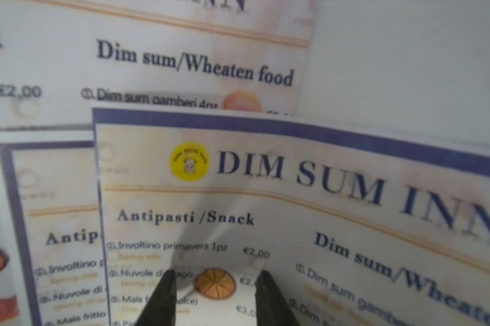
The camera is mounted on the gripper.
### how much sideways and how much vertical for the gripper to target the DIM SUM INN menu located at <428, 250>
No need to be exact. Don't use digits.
Right by fifty-five millimetres; up by thirty-two millimetres.

